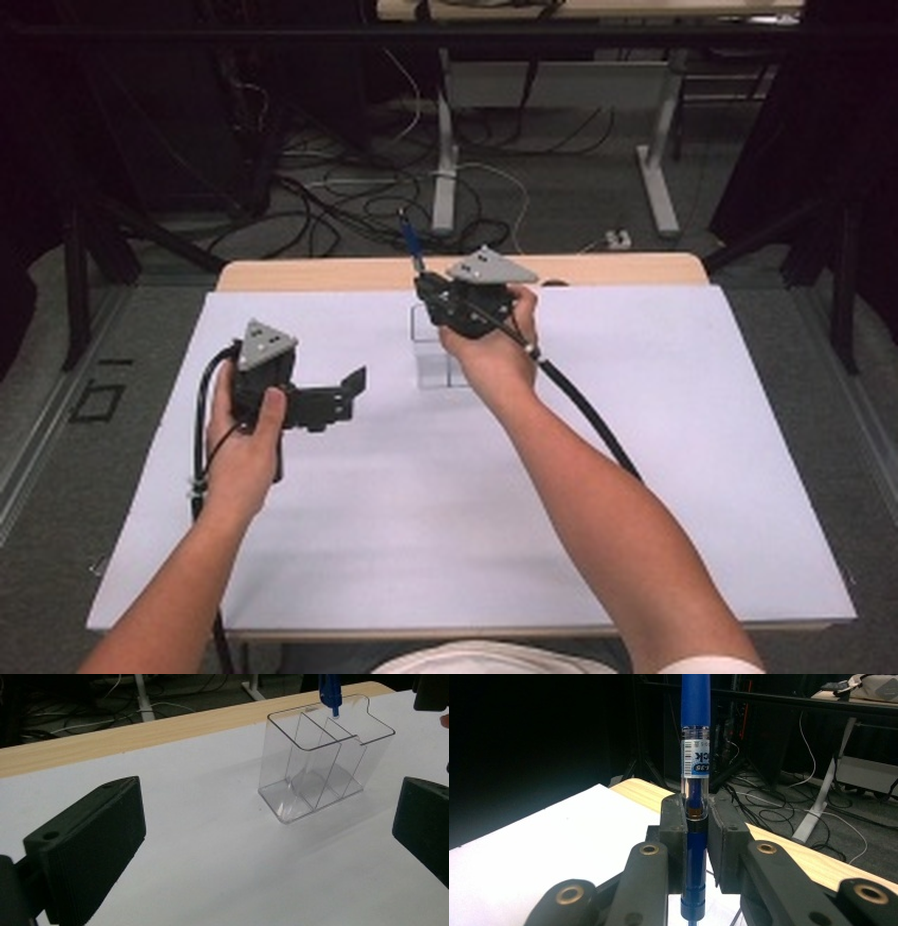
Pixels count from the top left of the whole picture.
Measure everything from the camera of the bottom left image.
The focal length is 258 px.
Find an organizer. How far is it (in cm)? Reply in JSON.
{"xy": [323, 768], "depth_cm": 23.6}
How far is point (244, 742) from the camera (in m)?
0.376
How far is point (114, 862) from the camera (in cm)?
7.3
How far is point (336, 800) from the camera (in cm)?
30.3
